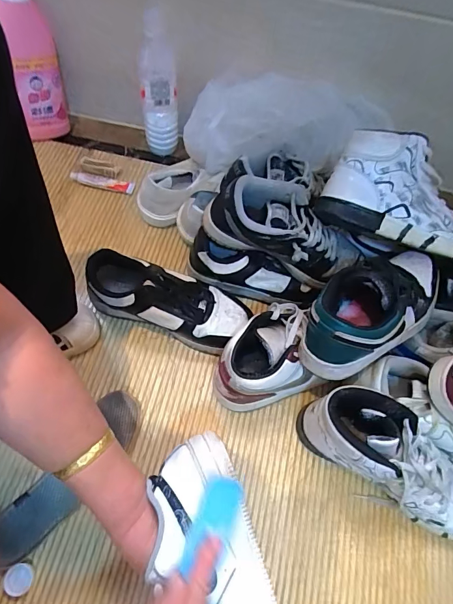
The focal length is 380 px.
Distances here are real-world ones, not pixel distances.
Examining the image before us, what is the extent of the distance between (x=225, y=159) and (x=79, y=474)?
0.526 meters

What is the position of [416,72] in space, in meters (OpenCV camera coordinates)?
(0.336, -0.401, 0.714)

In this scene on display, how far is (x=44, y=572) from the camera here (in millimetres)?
432

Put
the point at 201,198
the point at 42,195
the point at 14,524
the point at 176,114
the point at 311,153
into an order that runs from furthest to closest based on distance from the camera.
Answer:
the point at 176,114, the point at 311,153, the point at 201,198, the point at 14,524, the point at 42,195

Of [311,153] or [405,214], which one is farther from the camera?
[311,153]

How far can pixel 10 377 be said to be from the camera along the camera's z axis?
1.012 feet

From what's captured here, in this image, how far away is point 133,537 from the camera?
13.95 inches

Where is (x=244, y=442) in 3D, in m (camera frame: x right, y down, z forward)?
(0.026, 0.203, 0.528)

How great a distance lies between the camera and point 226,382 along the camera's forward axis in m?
0.491

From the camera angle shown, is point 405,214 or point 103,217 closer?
point 405,214

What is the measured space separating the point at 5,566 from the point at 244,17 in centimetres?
91.6

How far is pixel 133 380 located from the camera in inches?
22.15

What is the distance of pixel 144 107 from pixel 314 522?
765 millimetres

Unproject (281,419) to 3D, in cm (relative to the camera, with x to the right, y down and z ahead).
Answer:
(8.0, 17.5, 54.5)

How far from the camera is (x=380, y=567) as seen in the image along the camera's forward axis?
0.462 metres

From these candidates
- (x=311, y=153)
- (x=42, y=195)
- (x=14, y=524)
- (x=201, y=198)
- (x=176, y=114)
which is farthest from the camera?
(x=176, y=114)

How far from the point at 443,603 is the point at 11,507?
1.846 feet

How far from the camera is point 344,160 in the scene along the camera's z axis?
545 mm

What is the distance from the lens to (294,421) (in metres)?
0.543

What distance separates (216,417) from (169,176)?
414 mm

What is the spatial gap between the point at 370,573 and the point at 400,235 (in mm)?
446

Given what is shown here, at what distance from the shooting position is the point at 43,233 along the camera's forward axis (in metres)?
0.429

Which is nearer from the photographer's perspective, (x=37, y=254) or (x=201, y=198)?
(x=37, y=254)
